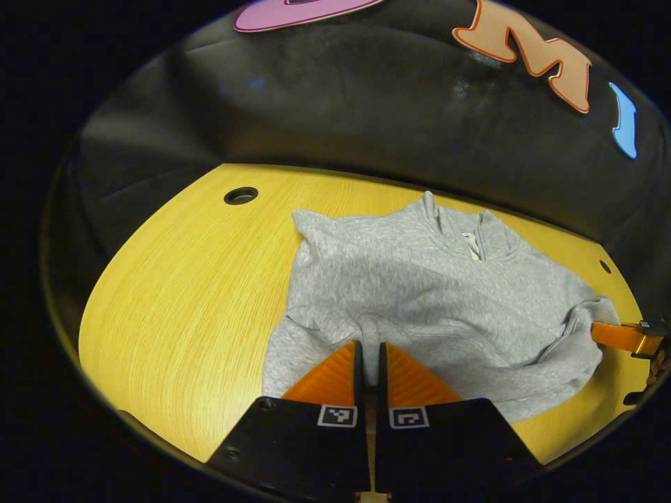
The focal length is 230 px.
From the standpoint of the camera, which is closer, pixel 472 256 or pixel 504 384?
pixel 504 384

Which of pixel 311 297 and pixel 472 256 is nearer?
pixel 311 297

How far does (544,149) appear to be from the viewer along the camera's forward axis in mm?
217

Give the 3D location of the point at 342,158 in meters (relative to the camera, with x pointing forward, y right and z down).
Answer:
(0.349, 0.006, -0.179)

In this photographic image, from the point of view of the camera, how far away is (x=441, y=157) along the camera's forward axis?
0.303 m

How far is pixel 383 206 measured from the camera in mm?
294

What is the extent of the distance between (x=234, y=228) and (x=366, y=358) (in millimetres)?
207

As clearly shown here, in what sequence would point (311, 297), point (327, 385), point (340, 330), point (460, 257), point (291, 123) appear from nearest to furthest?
point (327, 385), point (340, 330), point (311, 297), point (460, 257), point (291, 123)

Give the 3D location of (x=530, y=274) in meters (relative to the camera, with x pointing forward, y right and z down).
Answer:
(0.194, 0.235, 0.031)

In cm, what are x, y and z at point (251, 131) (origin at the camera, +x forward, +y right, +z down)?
(33.0, -16.1, -24.1)

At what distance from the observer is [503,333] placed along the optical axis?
0.134 meters

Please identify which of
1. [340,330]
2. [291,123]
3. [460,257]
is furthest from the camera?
[291,123]

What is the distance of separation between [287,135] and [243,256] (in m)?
0.259

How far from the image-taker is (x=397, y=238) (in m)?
0.232

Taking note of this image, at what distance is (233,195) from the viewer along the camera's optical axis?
11.67 inches

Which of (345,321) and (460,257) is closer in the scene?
(345,321)

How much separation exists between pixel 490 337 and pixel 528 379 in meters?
0.056

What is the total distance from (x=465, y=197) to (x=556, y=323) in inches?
11.35

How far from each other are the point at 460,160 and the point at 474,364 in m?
0.338

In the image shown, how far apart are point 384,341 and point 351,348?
2.8cm

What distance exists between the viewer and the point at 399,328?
149mm

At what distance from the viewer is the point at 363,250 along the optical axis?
192 mm

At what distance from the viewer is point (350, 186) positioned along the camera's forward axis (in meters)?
0.327
